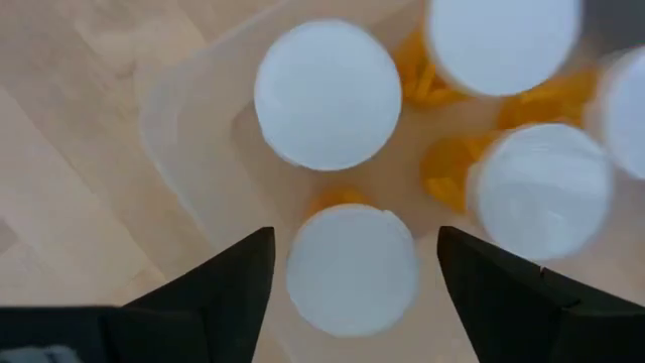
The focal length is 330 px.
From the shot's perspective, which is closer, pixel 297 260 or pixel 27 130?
pixel 297 260

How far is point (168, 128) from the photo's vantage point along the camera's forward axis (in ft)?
0.531

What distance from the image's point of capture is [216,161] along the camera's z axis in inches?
6.49

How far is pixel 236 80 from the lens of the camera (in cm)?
15.9

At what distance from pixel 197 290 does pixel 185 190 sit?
0.374ft

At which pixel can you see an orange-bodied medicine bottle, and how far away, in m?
[352,266], 0.106 m

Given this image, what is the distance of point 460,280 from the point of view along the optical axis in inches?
3.56

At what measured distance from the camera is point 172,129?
6.38 inches

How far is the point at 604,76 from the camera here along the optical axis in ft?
0.337

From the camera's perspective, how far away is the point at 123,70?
0.157 metres

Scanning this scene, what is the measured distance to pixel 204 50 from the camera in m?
0.157

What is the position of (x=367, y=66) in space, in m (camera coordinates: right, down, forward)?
(0.013, -0.034, 0.095)

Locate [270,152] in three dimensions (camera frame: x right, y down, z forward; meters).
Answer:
(-0.027, -0.015, 0.165)

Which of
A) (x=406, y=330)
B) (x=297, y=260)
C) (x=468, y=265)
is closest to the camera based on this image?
(x=468, y=265)

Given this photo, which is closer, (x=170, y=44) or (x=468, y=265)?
(x=468, y=265)

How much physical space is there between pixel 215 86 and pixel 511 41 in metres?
0.126

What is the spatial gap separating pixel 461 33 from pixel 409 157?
7.8 cm

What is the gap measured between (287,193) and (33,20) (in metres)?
0.145
